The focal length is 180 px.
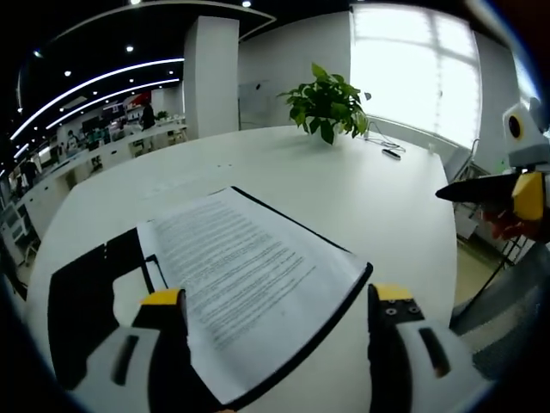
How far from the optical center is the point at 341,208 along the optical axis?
1.070ft

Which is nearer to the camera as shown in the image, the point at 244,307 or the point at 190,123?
the point at 244,307

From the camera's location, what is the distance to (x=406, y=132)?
5.244 ft

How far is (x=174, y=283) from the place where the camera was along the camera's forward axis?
0.171 meters

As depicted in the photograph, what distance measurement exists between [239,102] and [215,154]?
10.795 feet

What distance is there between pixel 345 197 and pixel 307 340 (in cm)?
29.7

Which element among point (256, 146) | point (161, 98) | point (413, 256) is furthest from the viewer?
point (161, 98)

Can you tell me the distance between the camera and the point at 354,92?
2.029 ft

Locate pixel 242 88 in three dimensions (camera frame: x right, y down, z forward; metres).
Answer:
(-0.688, -2.377, 3.032)

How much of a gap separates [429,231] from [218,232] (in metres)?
0.385

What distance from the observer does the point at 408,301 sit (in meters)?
0.067

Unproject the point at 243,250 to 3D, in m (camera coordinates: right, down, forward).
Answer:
(-0.042, 0.056, 0.221)

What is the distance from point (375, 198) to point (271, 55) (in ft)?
11.057

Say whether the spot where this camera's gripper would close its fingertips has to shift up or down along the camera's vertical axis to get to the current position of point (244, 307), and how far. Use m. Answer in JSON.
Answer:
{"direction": "down", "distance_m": 0.040}

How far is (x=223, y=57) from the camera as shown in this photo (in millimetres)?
2000

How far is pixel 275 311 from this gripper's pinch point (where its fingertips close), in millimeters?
55

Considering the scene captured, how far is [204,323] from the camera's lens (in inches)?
5.34

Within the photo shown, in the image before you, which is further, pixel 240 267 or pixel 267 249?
pixel 267 249

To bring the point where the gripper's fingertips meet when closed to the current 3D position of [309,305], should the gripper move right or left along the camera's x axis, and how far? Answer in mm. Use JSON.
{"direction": "right", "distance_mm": 28}

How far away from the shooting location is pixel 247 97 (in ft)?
9.962

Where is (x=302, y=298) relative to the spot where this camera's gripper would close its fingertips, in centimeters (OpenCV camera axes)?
(2.2, 3.3, 4.8)

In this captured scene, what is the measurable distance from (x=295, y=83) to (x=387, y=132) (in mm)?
1584

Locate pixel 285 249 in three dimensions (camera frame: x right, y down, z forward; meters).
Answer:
(0.011, 0.054, 0.225)

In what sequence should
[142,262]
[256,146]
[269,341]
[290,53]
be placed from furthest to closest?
[290,53]
[256,146]
[142,262]
[269,341]

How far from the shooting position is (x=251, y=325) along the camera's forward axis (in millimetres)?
138

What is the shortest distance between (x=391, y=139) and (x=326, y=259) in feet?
5.070

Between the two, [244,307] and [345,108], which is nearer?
[244,307]
